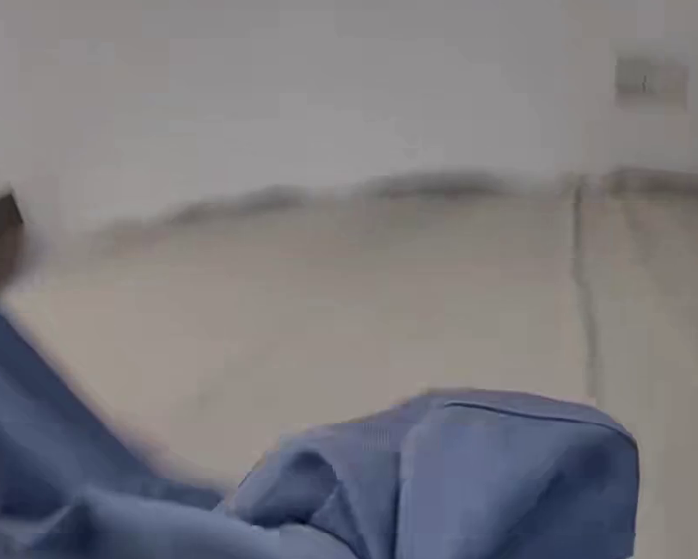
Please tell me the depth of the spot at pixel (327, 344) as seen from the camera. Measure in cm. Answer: About 62.9 centimetres.
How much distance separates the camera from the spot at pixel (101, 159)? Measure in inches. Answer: About 55.9 inches.
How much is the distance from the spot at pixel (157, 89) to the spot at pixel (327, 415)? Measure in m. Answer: About 1.160 metres.
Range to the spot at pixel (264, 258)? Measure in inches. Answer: About 38.2 inches.
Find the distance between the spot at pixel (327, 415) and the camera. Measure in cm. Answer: About 50.3 centimetres.
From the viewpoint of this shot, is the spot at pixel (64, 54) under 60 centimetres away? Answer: No.
